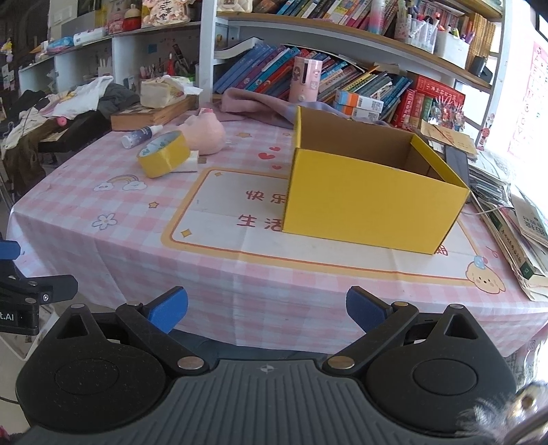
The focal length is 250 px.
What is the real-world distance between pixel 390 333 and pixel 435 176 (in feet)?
1.218

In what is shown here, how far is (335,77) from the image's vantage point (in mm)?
687

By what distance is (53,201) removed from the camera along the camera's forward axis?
1.108 ft

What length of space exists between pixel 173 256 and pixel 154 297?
10.3 centimetres

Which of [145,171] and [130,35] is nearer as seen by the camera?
[145,171]

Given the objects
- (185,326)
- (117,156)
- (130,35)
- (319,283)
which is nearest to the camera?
(319,283)

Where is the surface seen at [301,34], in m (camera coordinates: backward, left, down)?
(-0.717, -0.129, -0.696)

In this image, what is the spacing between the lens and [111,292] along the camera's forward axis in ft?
1.218

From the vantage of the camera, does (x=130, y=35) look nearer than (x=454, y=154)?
No

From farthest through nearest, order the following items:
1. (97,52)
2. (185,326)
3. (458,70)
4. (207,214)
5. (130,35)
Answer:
(97,52)
(130,35)
(458,70)
(185,326)
(207,214)

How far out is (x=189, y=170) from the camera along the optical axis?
43.2 cm

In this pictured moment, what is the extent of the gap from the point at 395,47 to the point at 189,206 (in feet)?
2.514

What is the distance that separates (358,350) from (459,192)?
300 mm

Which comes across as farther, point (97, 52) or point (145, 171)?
point (97, 52)

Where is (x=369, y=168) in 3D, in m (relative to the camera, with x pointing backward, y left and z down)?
(-0.249, -0.109, -0.063)

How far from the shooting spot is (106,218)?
0.319m

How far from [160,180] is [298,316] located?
12.21 inches

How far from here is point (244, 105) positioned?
0.641m

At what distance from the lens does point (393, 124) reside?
748mm

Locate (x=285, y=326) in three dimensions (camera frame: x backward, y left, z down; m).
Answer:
(-0.325, -0.027, 0.132)

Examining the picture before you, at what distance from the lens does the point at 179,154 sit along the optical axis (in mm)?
399

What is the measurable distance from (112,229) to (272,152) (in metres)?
0.353

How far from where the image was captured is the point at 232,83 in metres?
0.753
